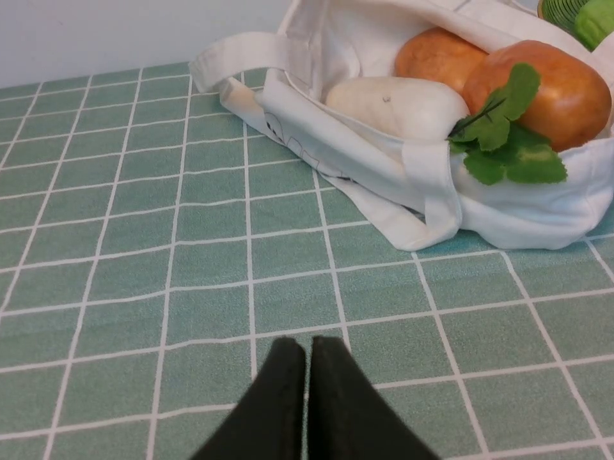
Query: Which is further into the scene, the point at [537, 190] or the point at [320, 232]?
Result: The point at [320, 232]
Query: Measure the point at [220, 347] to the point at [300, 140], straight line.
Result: 5.9 inches
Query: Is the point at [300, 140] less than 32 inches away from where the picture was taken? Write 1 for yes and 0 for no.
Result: 1
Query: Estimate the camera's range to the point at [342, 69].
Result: 16.9 inches
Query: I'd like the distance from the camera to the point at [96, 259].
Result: 13.8 inches
